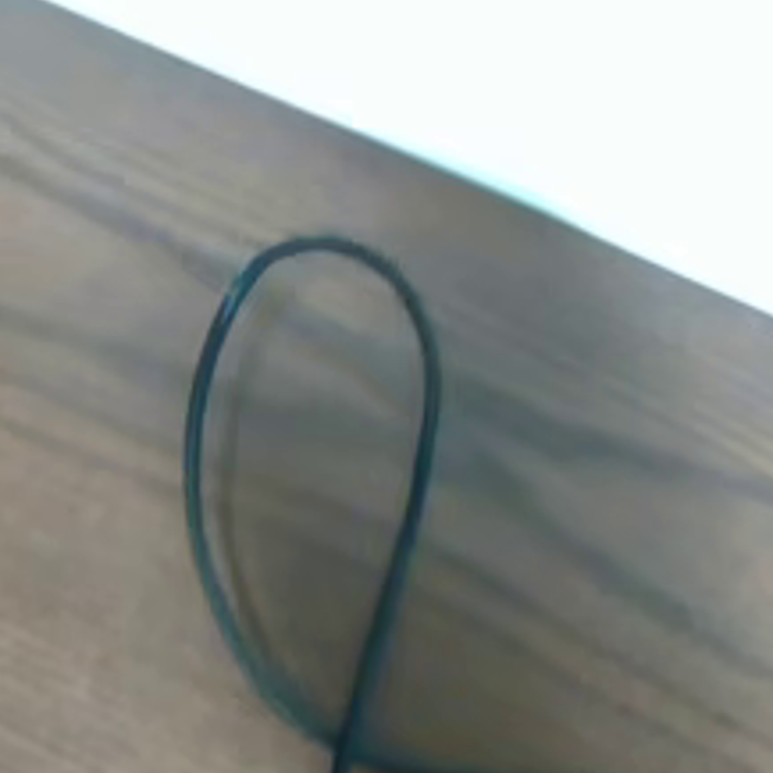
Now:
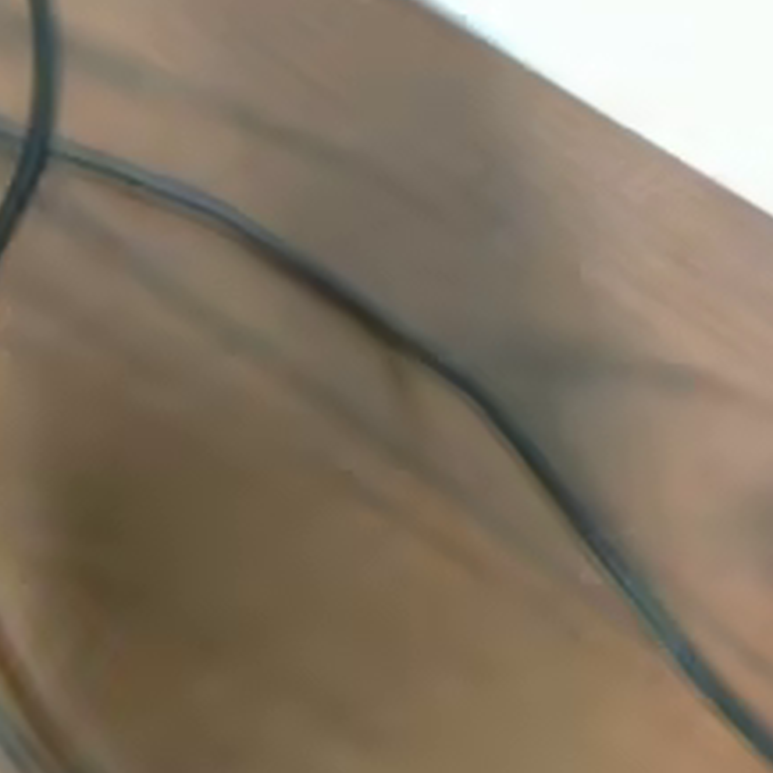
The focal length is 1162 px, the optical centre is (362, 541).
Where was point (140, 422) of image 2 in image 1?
[728, 766]
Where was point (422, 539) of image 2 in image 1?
out of view
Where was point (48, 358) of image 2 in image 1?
[647, 716]
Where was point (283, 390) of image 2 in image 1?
out of view
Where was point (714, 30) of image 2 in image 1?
out of view
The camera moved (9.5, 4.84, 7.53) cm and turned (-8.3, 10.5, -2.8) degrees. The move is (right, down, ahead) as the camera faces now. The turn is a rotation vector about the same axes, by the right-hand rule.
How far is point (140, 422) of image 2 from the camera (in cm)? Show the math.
Match in image 1: (728, 766)
Lens distortion: small
Without the rotation = (728, 766) rotated by (8.3, -10.5, 2.8) degrees = (493, 601)
Shift in x = 493 − 140 = 353 px
Pixels from centre = 493 − 362 = 131 px
Depth = (focal length × move right − pixels from centre × move ahead) ÷ shift = (1162 × 9.5 − 131 × 7.53) ÷ 353 = (11039 − 986.43) ÷ 353 = 10052.57 ÷ 353 = 28.5 cm
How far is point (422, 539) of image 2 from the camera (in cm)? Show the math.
Match in image 1: out of view, so can't triangulate
Estimated depth ≈ 29.7 cm
